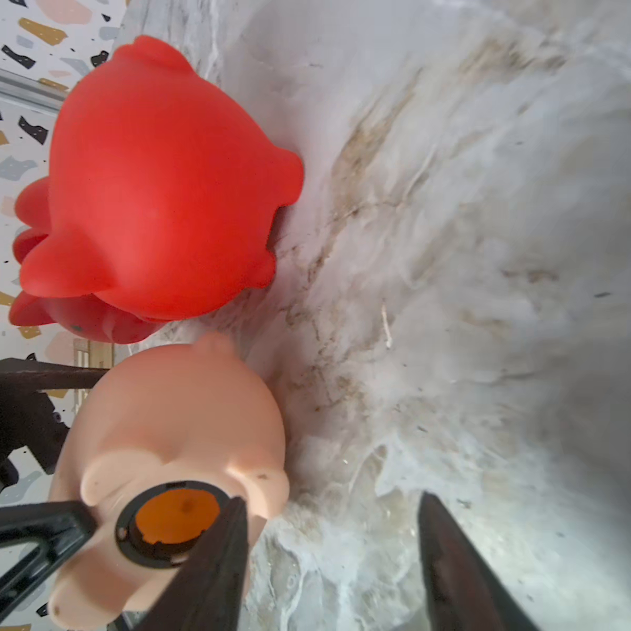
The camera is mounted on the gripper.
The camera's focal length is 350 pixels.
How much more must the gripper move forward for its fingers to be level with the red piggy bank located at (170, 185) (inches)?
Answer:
3.3 in
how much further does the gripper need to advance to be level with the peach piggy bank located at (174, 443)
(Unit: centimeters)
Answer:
3.4 cm
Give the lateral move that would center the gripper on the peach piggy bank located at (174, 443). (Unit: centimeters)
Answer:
Left: 6.0 cm
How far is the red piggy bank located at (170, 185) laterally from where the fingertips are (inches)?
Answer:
Left: 2.6 in
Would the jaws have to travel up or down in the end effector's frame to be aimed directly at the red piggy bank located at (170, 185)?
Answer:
Up
